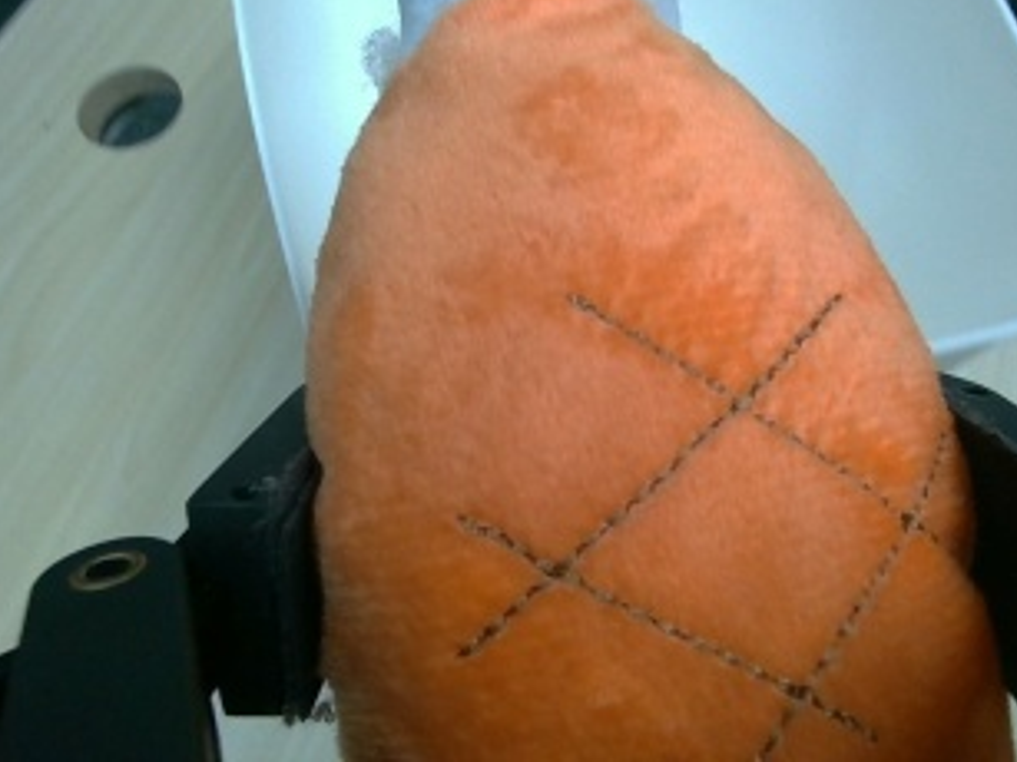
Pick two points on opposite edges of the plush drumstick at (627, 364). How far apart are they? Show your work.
Actual size ≈ 6.4 cm
Opposite edges: (309, 364), (932, 364)
Size in pixels = 932 − 309 = 623 px
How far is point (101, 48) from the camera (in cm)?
35.5
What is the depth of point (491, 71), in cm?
7.2
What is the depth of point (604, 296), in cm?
6.6
